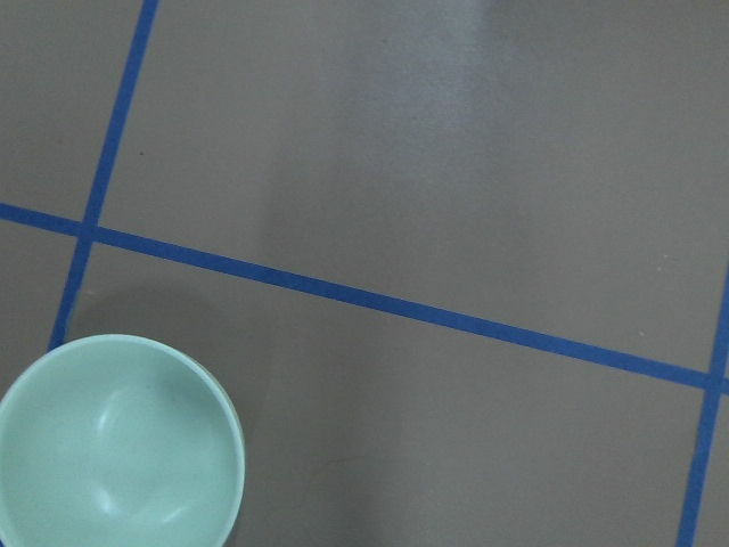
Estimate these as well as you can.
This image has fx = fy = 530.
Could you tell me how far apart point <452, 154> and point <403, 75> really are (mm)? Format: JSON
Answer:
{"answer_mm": 60}
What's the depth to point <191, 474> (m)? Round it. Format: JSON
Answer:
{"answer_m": 0.32}
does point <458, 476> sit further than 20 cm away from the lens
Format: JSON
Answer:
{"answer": true}
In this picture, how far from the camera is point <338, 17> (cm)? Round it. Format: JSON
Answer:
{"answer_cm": 34}
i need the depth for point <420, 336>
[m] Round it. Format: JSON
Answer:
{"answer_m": 0.33}
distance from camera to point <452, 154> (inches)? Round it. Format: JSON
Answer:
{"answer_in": 13}
